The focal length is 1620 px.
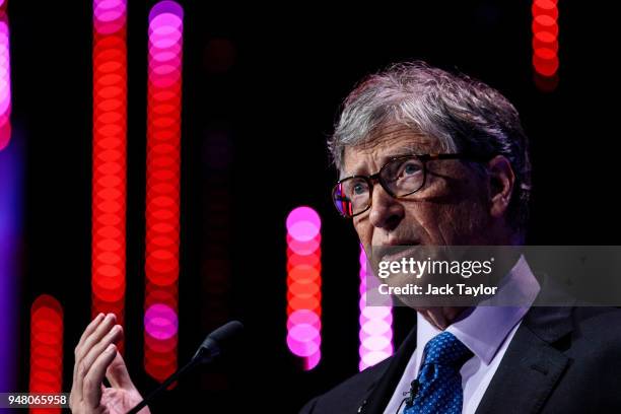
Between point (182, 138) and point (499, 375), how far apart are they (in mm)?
3661

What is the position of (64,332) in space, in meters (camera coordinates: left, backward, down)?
(0.95, -6.26, 0.48)

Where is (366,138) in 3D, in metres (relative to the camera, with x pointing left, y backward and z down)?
(-0.14, -3.88, -0.16)

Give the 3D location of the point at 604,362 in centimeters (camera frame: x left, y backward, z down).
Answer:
(-58, -322, 31)

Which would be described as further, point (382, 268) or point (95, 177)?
point (95, 177)

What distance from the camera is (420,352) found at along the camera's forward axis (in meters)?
4.05

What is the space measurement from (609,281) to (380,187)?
1.31 metres

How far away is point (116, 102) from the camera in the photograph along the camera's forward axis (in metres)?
6.74

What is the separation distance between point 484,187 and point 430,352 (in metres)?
0.41

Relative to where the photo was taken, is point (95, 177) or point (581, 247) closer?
point (581, 247)

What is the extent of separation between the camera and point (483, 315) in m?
3.65

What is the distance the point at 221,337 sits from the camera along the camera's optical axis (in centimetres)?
359

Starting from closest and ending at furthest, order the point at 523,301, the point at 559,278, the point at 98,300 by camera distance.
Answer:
the point at 523,301 → the point at 559,278 → the point at 98,300

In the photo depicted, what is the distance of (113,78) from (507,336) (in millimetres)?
3424

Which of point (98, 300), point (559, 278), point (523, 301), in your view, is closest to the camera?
point (523, 301)

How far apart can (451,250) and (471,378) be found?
0.30 m

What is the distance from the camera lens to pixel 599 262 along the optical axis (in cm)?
492

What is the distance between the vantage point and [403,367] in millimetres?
4203

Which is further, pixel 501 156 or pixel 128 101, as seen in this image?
pixel 128 101

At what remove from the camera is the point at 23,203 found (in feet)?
20.8

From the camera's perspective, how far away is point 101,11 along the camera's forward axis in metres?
6.64

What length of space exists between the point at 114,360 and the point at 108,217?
2.83 metres

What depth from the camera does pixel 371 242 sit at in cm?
381
